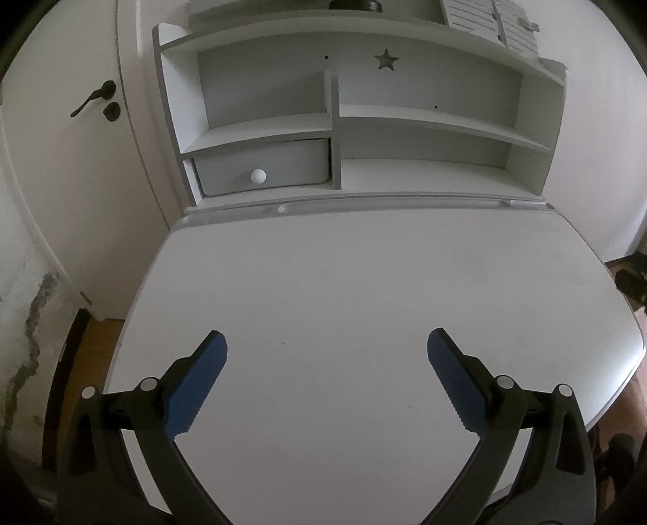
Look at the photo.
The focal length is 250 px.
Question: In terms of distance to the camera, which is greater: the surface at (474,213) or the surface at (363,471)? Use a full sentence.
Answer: Given the surface at (474,213) and the surface at (363,471), the farther one from the lens is the surface at (474,213).

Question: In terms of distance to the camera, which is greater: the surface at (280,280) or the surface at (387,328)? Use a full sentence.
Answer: Given the surface at (280,280) and the surface at (387,328), the farther one from the lens is the surface at (280,280).

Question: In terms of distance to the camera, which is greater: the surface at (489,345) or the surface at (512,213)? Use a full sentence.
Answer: Given the surface at (489,345) and the surface at (512,213), the farther one from the lens is the surface at (512,213).

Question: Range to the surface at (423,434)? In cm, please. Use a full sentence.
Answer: Seen from the camera, the surface at (423,434) lies at a depth of 14.1 cm.

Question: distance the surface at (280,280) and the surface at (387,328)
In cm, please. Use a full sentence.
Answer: From the surface at (280,280) to the surface at (387,328) it is 12.0 cm.

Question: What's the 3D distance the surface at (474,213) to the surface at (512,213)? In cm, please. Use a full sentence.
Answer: A straight line from the surface at (474,213) to the surface at (512,213) would be 9.6 cm long.

